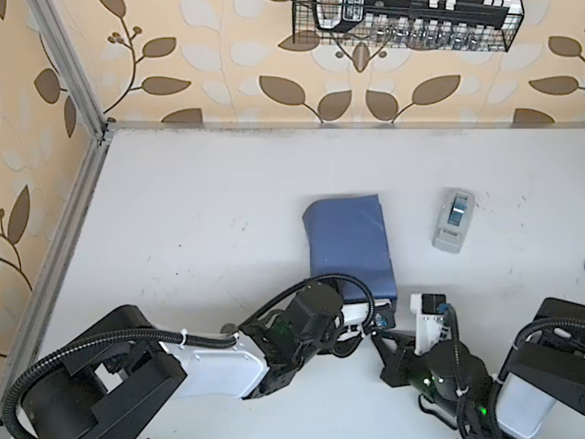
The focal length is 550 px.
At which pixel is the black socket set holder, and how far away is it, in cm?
(343, 1), 85.8 cm
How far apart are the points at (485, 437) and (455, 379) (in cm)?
9.0
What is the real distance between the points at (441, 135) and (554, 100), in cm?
25.7
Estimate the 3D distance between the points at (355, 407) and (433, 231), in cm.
35.1
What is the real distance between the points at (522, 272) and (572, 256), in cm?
10.1
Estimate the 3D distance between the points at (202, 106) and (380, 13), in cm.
51.8
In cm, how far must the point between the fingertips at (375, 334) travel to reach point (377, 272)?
10.2
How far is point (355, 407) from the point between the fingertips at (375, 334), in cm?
11.8
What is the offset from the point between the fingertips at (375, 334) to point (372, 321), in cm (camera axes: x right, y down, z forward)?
-1.6, -5.5, -13.3
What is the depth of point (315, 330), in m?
0.71
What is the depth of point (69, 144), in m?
1.15
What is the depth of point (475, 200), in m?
1.09
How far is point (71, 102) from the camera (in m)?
1.18
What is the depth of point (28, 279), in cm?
101.2
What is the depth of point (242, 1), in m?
1.02
